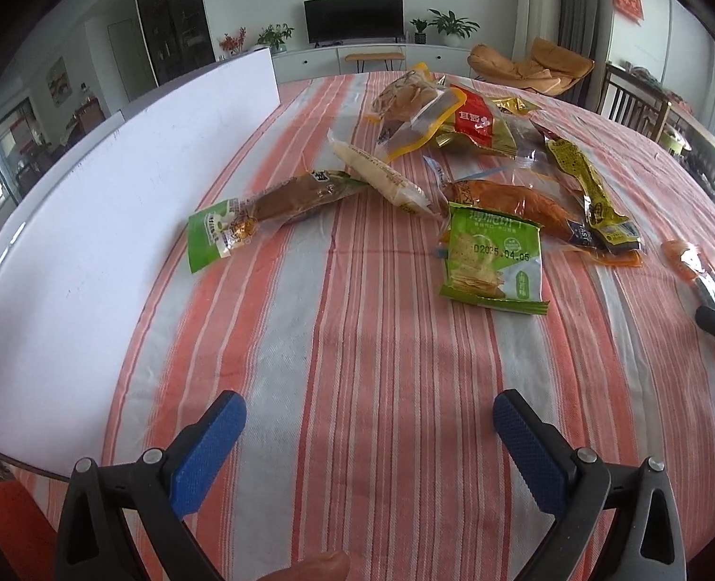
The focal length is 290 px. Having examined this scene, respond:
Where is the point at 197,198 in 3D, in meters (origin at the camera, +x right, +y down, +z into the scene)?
(-0.134, -0.079, 0.210)

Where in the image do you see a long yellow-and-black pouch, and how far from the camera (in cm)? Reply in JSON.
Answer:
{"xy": [586, 186], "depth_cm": 17.1}

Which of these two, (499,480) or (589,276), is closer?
(499,480)

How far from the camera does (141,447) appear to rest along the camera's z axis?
0.324 feet

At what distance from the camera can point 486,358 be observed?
11.7 centimetres

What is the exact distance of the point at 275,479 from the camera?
0.306 feet

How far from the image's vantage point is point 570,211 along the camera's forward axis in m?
0.164

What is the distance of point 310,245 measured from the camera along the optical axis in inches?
6.62

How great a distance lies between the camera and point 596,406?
94 millimetres

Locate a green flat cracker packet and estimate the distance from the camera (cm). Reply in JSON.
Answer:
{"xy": [494, 260], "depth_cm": 13.2}

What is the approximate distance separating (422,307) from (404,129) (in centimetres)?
14.6

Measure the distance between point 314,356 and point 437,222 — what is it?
110 mm

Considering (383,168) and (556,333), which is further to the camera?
(383,168)

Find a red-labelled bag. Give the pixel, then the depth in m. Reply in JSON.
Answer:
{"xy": [472, 118], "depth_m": 0.188}

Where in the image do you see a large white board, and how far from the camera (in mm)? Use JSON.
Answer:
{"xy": [126, 210], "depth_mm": 129}

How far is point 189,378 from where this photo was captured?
4.79 inches

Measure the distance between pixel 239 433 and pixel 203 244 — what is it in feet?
0.360

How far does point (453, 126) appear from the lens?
0.190 metres

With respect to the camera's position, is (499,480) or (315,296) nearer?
(499,480)

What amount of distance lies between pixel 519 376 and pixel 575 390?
0.033 metres

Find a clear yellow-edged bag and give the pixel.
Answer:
(411, 110)

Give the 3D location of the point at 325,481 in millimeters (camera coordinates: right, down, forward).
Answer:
(-13, 72, 93)
